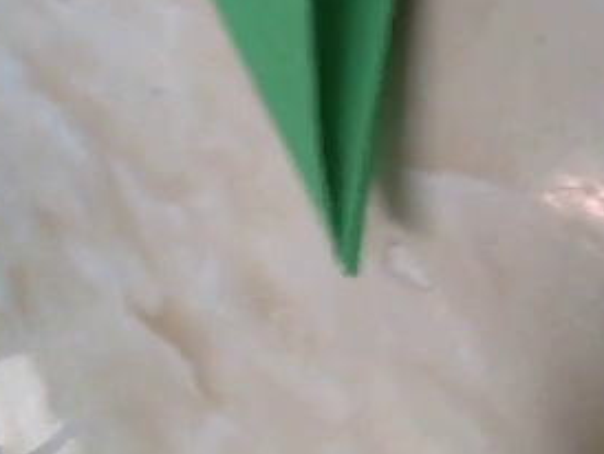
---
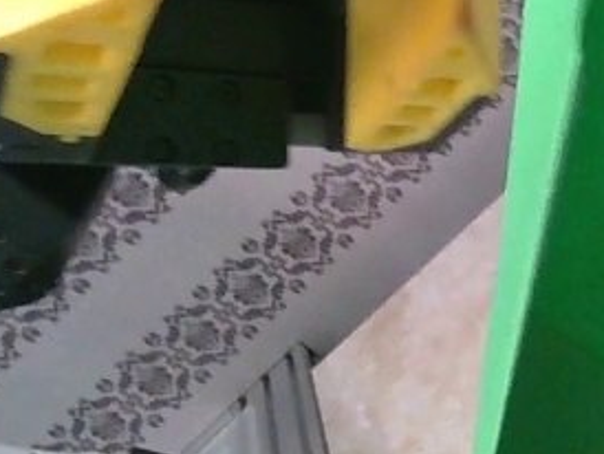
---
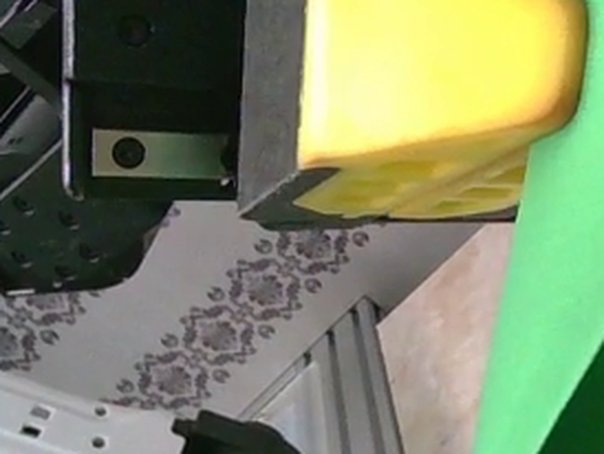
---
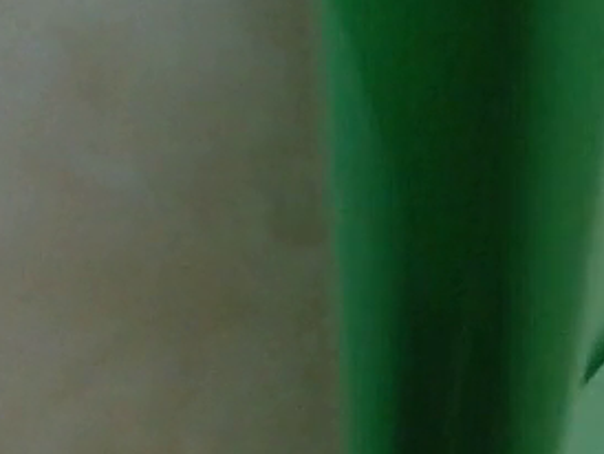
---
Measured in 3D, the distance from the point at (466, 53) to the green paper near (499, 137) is 0.012 m.
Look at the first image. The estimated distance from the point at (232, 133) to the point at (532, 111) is 0.051 m.
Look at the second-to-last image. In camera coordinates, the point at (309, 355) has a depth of 0.779 m.
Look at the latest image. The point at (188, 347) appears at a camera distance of 0.106 m.
